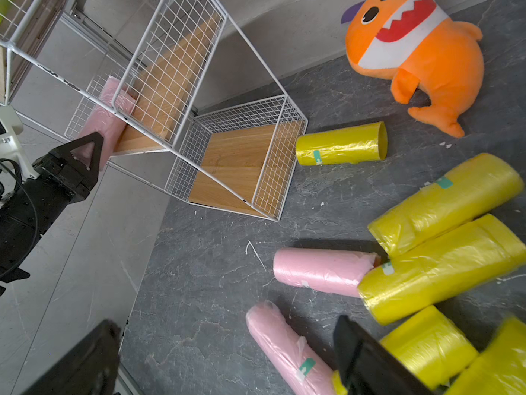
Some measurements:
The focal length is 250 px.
- Checking alignment with the outermost pink roll near (305, 373): does the arm go left or right?
- right
- What's the camera's distance to the outermost pink roll near (305, 373)? I need it in millimeters. Roughly is fine.
- approximately 293 mm
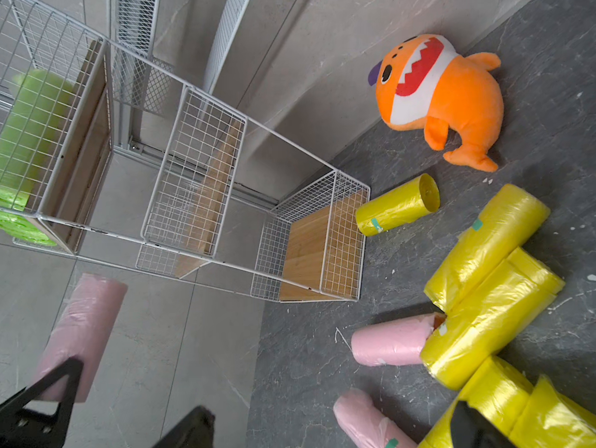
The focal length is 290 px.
- Checking alignment with the yellow roll near (409, 202): does the arm go left or right?
- right
- What's the camera's distance to the pink roll near (372, 430)? I need it in millimeters. Roughly is fine.
- approximately 347 mm
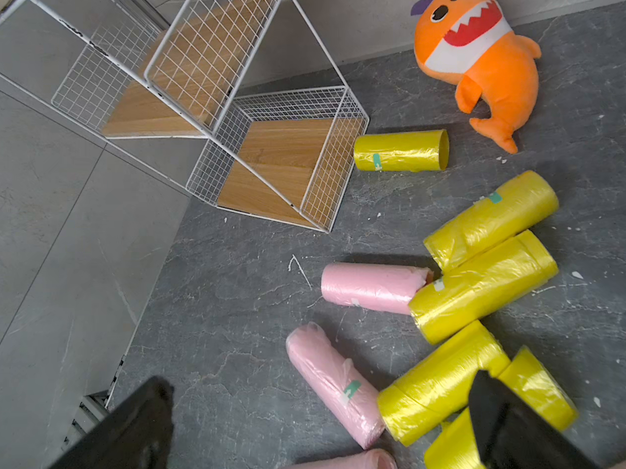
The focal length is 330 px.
- Checking alignment with the yellow roll near (522, 201): does the arm go left or right?
- right
- What's the camera's distance to the yellow roll near (522, 201)? I need it in millimeters. Roughly is fine.
- approximately 347 mm
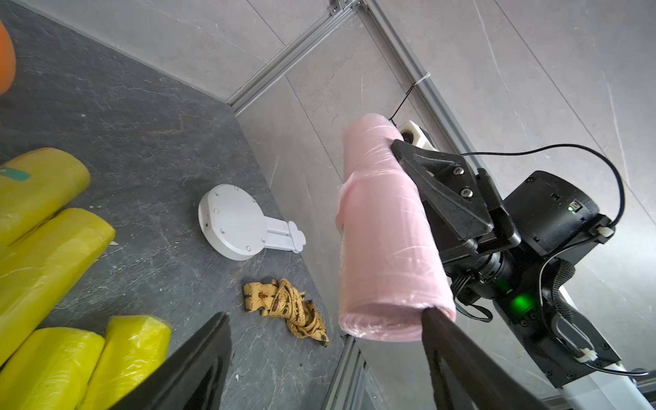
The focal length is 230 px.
- Checking alignment with the yellow roll near (58, 386): does the arm go left or right?
- left
- What's the camera's distance to the yellow roll near (58, 386)? I need it in millimeters. Roughly is fine.
- approximately 162 mm
